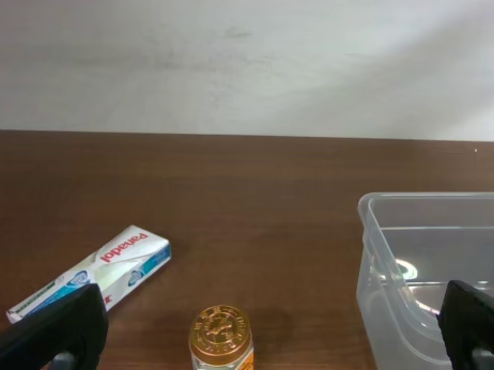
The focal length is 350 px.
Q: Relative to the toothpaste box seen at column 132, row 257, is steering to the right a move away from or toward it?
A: Away from.
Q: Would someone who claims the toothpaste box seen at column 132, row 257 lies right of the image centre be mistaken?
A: Yes.
